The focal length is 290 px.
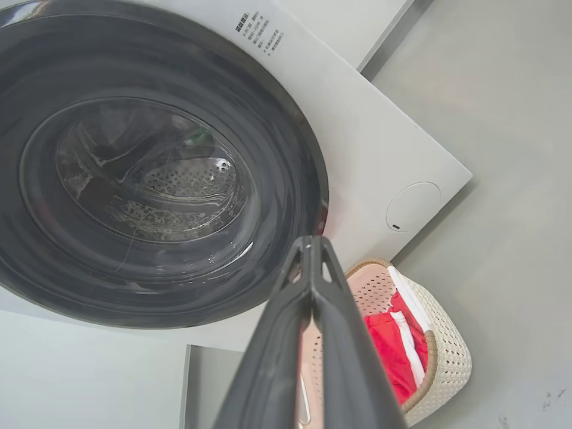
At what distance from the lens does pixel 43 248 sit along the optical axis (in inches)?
17.95

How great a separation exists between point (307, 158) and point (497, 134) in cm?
40.8

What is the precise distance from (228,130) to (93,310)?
1.249ft

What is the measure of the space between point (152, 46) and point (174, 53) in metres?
0.021

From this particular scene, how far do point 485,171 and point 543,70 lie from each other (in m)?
0.218

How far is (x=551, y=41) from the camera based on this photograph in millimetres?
512

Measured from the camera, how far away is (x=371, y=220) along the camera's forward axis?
1.713 feet

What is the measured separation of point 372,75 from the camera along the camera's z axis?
103.7 centimetres

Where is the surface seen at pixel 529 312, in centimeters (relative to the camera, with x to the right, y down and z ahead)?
(34.7, 13.9, 36.3)

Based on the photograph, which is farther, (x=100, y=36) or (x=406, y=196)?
(x=406, y=196)

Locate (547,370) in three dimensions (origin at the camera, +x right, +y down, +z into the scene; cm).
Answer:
(33.7, 20.2, 31.6)

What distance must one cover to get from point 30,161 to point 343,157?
40.5 centimetres

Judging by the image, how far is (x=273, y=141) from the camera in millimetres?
407

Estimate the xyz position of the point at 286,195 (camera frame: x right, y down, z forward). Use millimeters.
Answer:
(2, -29, 447)

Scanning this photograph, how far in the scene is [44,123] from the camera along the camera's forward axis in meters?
0.373

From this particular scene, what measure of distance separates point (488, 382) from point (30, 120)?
676 millimetres

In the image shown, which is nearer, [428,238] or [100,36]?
[100,36]

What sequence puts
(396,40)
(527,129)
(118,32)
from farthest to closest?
(396,40), (527,129), (118,32)

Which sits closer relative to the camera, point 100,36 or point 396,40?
point 100,36

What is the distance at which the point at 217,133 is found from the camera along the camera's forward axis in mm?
421

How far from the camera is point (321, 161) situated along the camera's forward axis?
0.419 metres

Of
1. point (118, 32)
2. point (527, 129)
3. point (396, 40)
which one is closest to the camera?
point (118, 32)

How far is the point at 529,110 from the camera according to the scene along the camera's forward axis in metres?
0.494
